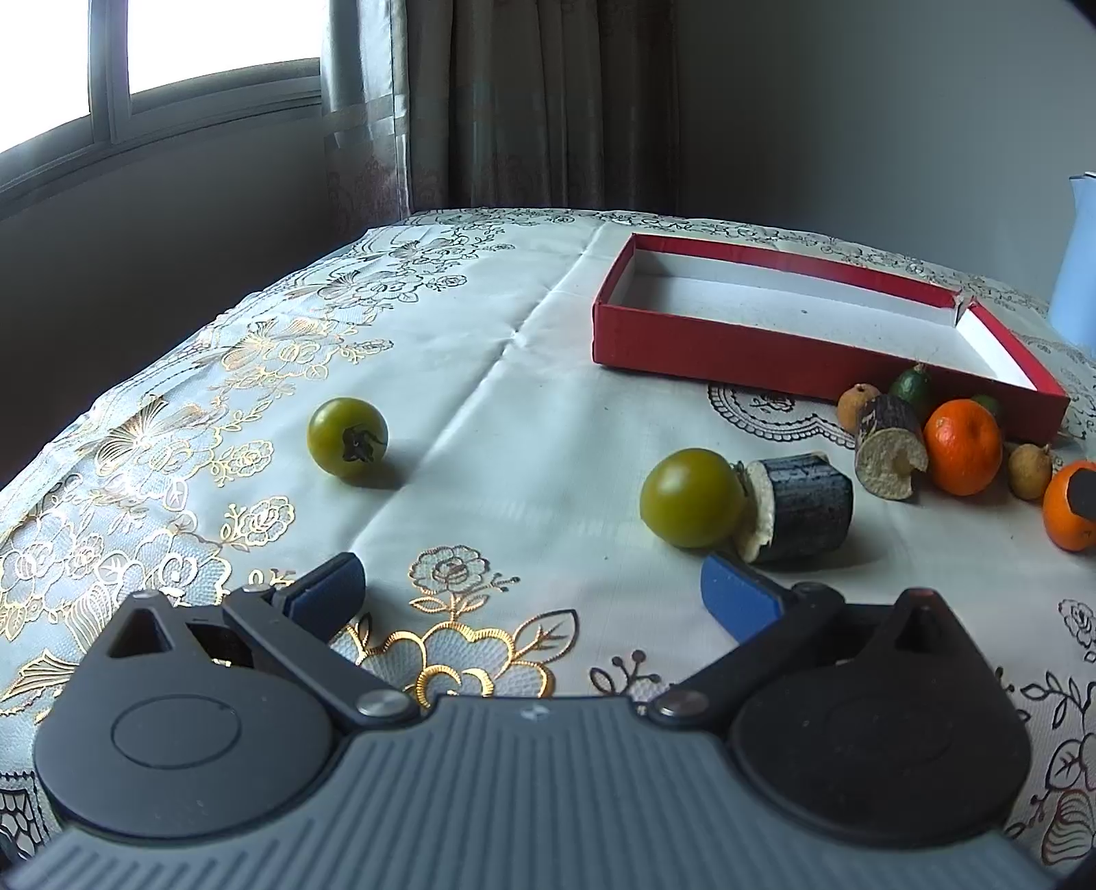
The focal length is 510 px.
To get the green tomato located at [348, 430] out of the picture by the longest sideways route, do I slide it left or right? Right
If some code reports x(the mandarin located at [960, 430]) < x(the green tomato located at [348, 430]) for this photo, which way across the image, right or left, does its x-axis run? Left
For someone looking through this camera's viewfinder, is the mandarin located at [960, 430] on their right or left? Right
